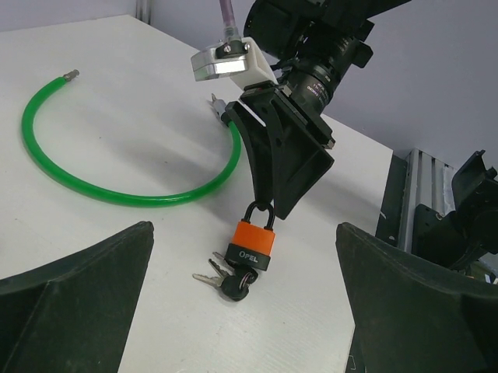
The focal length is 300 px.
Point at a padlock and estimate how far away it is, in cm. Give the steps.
Location: (250, 248)
Endpoints: (245, 264), (262, 203)
Size in the image = √((262 - 245)² + (264 - 203)²) = 63 px
Physical size ≈ 7.0 cm
Depth = focal length × physical size / size in the image = 300 × 7.0 / 63 = 33.3 cm
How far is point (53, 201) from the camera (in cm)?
31.3
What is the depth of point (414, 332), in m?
0.081
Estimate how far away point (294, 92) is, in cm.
27.6
